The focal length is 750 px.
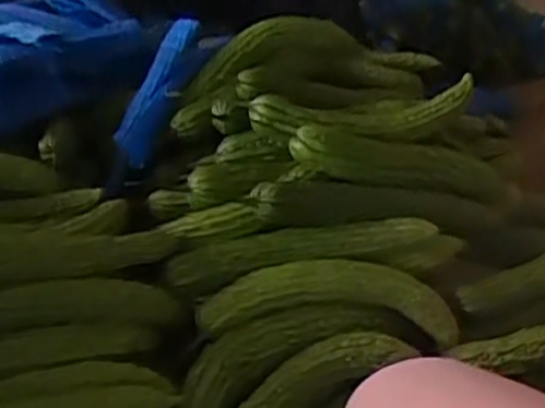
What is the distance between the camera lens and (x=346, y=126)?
2.496 ft

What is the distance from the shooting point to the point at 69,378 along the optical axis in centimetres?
64.1

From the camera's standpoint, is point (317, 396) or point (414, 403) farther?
point (317, 396)

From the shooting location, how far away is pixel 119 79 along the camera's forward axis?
93.6cm

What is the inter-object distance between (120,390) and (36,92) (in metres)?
0.428

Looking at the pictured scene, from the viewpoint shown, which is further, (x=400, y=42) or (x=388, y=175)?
(x=400, y=42)

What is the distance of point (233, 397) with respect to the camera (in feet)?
2.217

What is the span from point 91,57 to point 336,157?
355 mm

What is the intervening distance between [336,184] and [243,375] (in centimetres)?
20.0

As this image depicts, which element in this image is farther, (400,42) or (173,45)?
(400,42)

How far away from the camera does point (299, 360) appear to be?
661mm

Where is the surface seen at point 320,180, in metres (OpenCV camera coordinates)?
(0.047, -0.023, 0.732)

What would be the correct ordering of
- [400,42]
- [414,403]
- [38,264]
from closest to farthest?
[414,403]
[38,264]
[400,42]

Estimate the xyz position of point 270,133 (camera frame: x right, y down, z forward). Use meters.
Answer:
(-0.002, -0.072, 0.766)

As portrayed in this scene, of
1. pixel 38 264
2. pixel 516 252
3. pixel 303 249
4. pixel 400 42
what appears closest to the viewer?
pixel 38 264

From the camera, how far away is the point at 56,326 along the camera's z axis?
65.6 centimetres

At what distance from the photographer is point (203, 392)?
66.2 centimetres

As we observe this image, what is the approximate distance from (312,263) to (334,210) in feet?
0.182

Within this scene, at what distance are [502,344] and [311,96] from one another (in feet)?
1.074

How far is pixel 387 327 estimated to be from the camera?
69.5cm

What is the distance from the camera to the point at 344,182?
72.2 cm

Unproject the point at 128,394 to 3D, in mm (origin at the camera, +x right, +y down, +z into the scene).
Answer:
(-122, 162, 638)

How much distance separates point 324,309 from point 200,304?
0.122 metres
